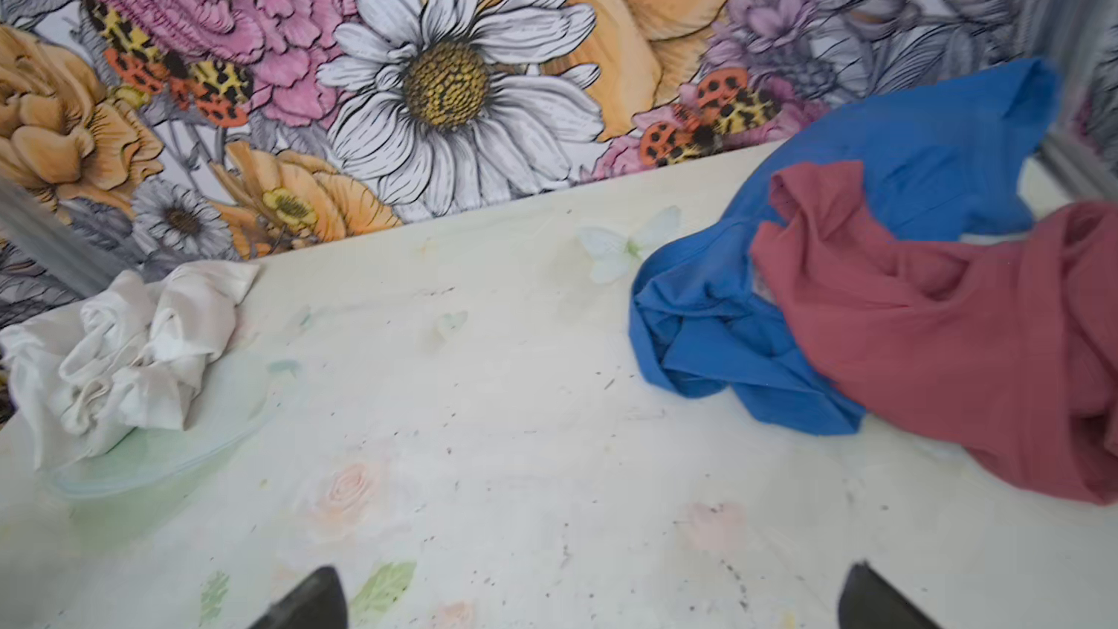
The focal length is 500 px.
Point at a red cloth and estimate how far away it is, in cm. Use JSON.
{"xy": [1102, 352], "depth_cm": 25.4}
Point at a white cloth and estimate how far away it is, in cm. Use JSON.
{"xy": [106, 361], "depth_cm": 49.5}
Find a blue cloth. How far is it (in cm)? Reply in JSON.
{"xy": [943, 141], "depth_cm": 37.2}
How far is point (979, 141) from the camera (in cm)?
36.9
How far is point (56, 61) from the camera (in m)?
0.53
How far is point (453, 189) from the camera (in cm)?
62.4
